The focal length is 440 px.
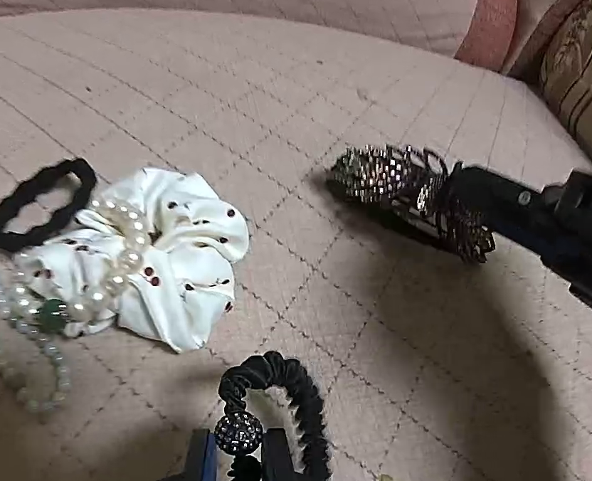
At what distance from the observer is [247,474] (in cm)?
10.8

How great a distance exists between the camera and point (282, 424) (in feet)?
0.510

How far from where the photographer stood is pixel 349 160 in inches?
9.34

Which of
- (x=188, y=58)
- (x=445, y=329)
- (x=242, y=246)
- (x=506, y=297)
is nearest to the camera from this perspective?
(x=242, y=246)

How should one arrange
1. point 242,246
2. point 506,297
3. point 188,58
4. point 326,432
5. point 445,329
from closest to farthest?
1. point 326,432
2. point 242,246
3. point 445,329
4. point 506,297
5. point 188,58

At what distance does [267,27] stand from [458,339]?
0.331m

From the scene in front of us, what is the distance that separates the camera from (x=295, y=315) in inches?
7.48

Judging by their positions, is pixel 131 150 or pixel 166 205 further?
pixel 131 150

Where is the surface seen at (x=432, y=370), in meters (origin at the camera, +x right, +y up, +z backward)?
(0.066, -0.058, -0.193)

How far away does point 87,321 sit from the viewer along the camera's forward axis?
142mm

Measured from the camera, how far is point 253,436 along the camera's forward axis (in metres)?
0.113

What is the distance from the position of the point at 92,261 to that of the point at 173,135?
0.121 m

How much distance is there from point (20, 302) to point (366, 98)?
28.4 centimetres

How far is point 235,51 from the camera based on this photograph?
1.096 ft

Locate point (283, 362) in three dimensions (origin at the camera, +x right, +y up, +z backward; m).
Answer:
(-0.004, -0.039, -0.137)

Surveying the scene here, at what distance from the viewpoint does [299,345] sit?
181 millimetres

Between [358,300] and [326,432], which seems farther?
[358,300]

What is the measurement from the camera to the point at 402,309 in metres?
0.211

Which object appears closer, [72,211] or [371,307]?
[72,211]

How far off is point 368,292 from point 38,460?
0.163 meters

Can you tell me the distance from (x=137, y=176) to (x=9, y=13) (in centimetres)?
35.0

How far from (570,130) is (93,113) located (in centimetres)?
57.7

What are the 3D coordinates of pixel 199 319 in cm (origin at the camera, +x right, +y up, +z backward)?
(-3.6, -2.9, -15.9)
